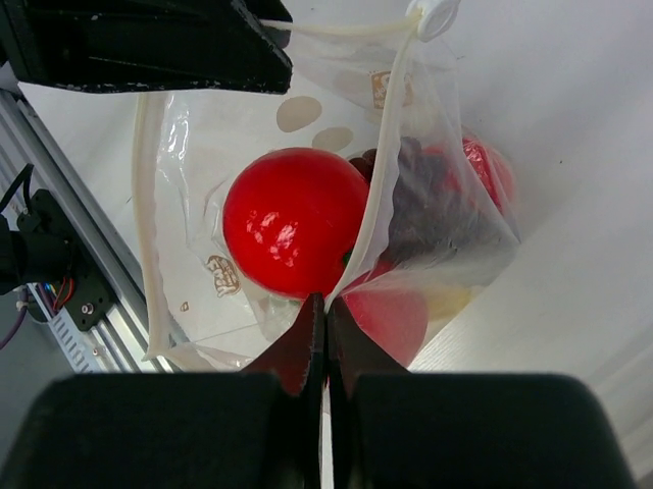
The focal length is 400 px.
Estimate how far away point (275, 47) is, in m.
0.137
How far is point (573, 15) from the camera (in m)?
0.318
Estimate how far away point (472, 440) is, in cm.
3.1
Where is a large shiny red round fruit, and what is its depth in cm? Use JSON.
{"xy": [293, 209], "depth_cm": 17.3}
